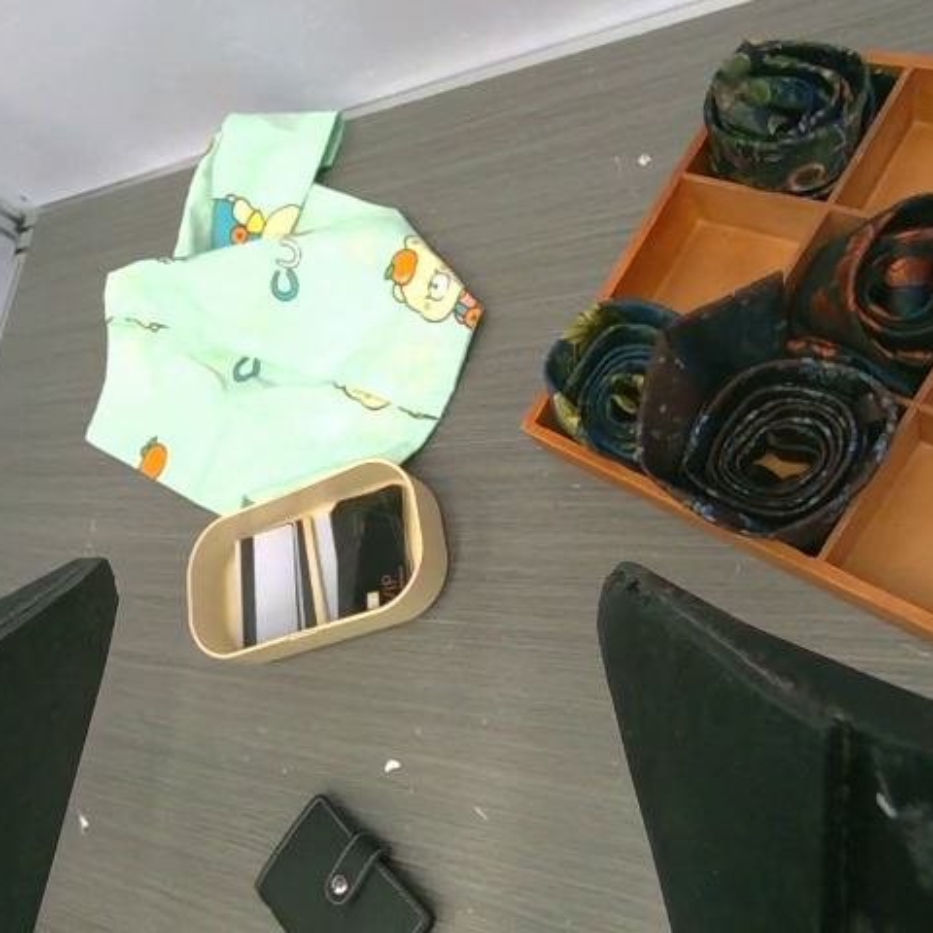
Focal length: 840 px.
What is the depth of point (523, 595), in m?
0.502
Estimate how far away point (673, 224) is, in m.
0.493
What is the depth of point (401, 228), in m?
0.622
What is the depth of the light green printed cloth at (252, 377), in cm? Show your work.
Actual span ~ 28.1 cm
Edges: (172, 486), (381, 206)
Apparent span = sqrt((381 - 172)**2 + (486 - 206)**2) = 349 px
Distance from the camera = focal length * actual span / apparent span = 840 * 28.1 / 349 = 67.6 cm
